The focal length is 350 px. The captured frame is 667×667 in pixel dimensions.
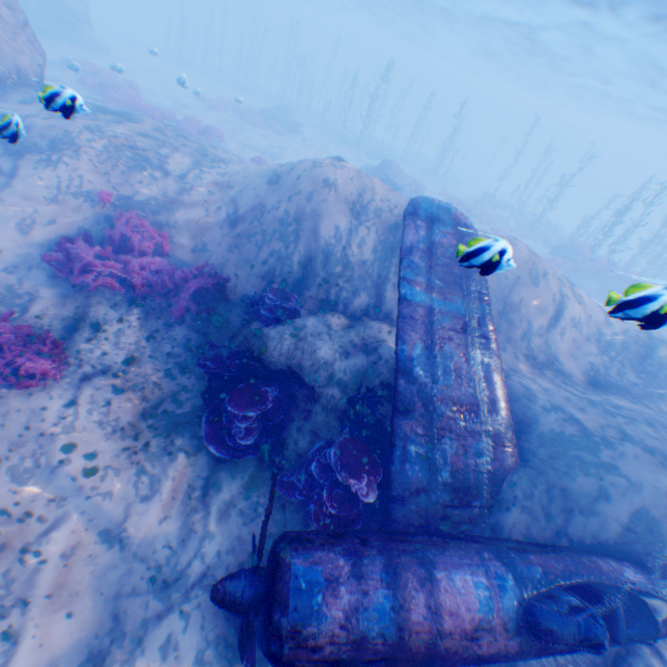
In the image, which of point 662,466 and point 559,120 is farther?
point 559,120

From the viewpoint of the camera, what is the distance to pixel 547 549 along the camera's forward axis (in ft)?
17.0

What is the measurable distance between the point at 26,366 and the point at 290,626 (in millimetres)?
5426

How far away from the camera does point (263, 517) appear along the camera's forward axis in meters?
4.30

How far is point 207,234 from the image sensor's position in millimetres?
8793

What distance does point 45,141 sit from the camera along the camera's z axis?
28.9 feet

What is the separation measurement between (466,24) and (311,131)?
16.8 meters

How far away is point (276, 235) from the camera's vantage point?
28.2 ft

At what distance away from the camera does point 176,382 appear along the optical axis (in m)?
6.90

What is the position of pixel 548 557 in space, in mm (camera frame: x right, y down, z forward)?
(3116, 3231, 5005)

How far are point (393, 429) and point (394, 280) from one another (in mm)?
4240

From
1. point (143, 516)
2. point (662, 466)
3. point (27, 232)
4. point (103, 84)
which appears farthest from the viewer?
point (103, 84)

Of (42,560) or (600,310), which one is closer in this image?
(42,560)

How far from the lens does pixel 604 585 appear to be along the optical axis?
5.49 meters

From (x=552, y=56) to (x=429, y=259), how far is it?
37.0m

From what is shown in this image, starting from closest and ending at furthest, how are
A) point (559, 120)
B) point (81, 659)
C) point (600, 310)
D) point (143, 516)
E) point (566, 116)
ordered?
1. point (81, 659)
2. point (143, 516)
3. point (600, 310)
4. point (566, 116)
5. point (559, 120)

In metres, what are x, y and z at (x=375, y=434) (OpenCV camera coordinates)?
(0.76, 1.84, 6.32)

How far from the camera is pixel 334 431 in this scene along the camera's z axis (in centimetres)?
651

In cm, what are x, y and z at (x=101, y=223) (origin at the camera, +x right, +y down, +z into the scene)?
(-533, -254, 798)

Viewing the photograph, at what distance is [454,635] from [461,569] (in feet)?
2.20

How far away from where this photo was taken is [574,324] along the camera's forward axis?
927 centimetres

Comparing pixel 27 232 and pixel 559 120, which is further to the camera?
pixel 559 120

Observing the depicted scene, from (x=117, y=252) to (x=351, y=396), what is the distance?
6163 mm
